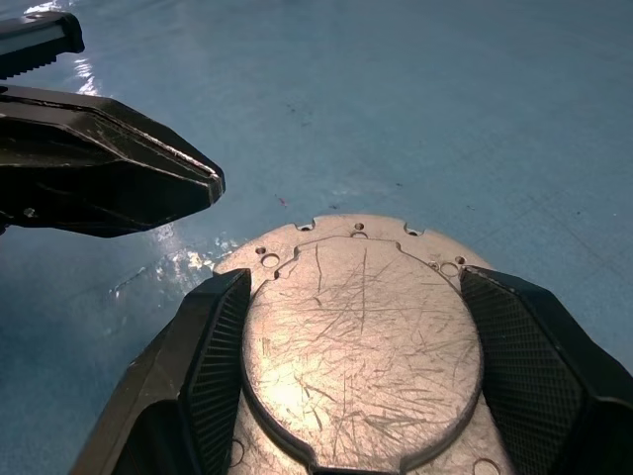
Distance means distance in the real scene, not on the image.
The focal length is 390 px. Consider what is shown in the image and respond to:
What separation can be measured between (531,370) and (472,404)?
0.047 ft

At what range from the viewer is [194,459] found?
0.211 ft

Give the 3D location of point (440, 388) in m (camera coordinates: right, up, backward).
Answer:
(0.026, -0.031, -0.080)

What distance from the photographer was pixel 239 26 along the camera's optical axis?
0.34m

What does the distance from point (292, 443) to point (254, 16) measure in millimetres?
376

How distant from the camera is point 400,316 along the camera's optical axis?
0.303 feet

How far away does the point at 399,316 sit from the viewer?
3.64 inches

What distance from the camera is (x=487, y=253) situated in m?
0.17

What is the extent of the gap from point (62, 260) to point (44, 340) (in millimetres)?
39

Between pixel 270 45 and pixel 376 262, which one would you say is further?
pixel 270 45

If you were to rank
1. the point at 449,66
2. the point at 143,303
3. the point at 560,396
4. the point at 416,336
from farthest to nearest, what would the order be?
the point at 449,66
the point at 143,303
the point at 416,336
the point at 560,396

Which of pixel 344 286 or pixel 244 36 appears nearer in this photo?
pixel 344 286

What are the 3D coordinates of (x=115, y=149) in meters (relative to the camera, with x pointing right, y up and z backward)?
(-0.043, 0.019, -0.084)

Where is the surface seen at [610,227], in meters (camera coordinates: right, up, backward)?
(0.133, 0.005, -0.177)

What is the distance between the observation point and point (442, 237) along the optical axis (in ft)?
0.39

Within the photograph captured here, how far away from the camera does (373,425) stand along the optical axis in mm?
75

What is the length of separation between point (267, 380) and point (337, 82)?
0.772 feet

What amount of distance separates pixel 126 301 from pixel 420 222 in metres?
0.13

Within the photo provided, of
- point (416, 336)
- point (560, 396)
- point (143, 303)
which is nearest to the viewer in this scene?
point (560, 396)

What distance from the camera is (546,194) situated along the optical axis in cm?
19.3

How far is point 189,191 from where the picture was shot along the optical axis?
90 millimetres

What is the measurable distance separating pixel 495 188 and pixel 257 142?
0.428 feet

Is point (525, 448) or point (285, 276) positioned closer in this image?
point (525, 448)
